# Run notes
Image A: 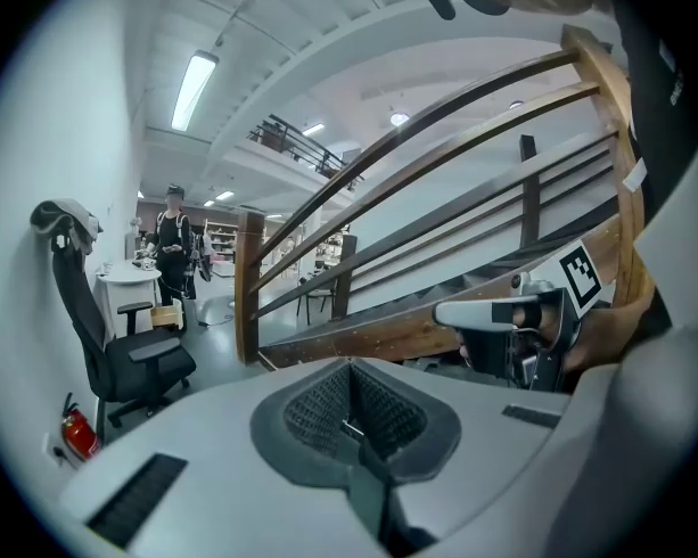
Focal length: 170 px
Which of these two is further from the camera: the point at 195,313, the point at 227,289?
point at 227,289
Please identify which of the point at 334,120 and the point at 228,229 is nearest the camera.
point at 334,120
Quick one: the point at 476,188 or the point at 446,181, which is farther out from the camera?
point at 446,181
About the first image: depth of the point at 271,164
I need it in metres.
2.82
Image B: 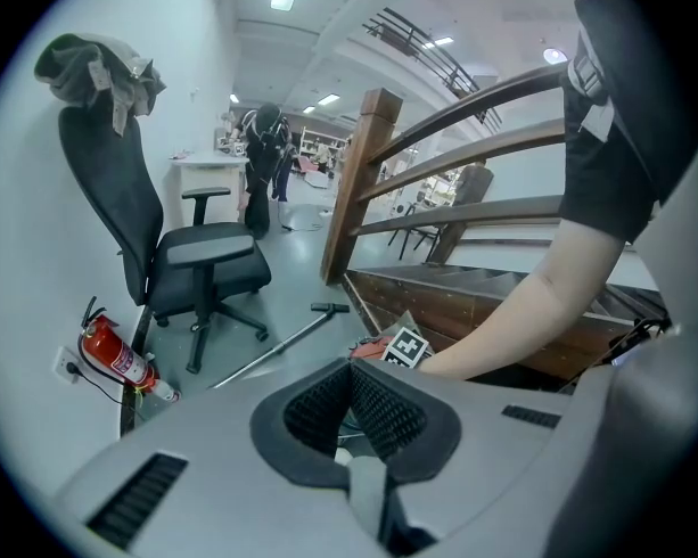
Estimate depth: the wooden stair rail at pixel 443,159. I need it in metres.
0.48
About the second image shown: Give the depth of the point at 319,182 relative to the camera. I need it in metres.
4.80
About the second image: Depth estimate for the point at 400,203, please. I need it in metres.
3.47
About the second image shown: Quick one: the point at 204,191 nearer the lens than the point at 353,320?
Yes.
